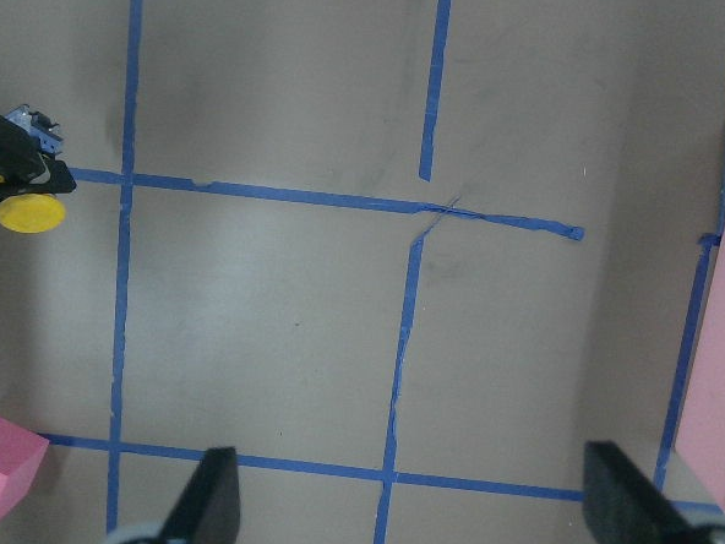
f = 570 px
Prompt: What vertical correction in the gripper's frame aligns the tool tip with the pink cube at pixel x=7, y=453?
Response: down 0.139 m

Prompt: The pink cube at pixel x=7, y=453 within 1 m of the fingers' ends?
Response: yes

